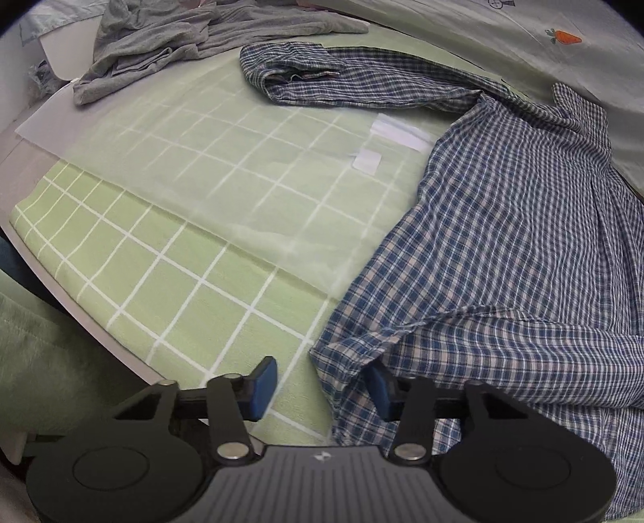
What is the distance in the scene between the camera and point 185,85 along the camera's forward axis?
10.41 inches

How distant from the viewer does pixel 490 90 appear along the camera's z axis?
11.95 inches

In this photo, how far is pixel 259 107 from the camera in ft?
0.831

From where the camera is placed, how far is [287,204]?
0.210 meters

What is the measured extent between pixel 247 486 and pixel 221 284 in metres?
0.148

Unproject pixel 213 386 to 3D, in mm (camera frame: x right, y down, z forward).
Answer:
(-35, 30, 92)

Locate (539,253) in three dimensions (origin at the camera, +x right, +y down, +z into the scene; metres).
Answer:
(0.196, -0.037, 0.217)

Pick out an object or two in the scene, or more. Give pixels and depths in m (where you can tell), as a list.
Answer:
- blue-and-white checked shirt [523,250]: 0.216 m
- grey garment [169,40]
- translucent sheet [226,169]: 0.217 m
- green grid mat [169,290]: 0.177 m

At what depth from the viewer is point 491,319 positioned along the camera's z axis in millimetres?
186

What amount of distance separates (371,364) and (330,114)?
0.243 metres

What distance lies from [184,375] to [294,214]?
129 mm

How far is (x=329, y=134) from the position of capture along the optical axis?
0.245 m

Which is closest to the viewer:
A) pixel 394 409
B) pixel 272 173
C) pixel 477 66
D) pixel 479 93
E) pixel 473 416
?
pixel 473 416

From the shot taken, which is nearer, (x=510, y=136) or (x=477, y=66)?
(x=510, y=136)

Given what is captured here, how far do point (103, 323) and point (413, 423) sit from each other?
192 mm

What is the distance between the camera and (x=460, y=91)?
0.248 m

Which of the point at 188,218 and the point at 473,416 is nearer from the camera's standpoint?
the point at 473,416

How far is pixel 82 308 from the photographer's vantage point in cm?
16.4
